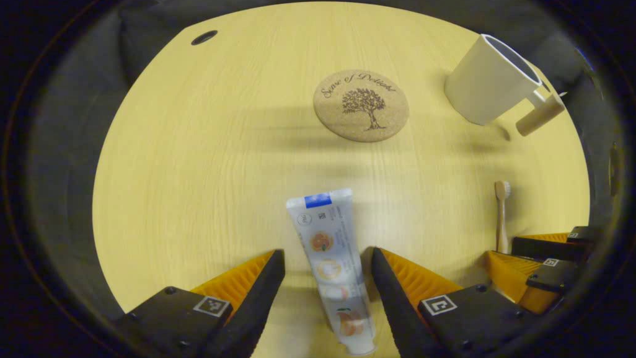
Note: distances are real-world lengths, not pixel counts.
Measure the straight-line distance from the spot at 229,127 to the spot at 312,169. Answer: 10.6 cm
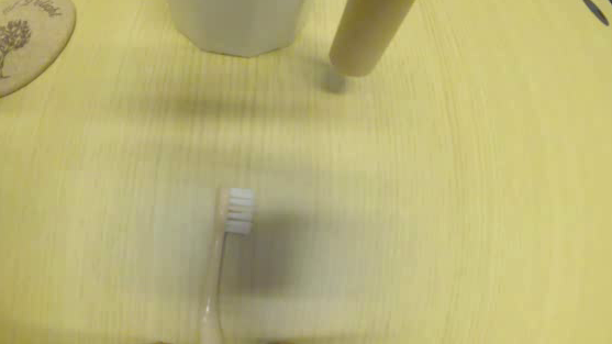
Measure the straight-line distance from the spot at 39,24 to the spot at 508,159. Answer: 26.6 cm
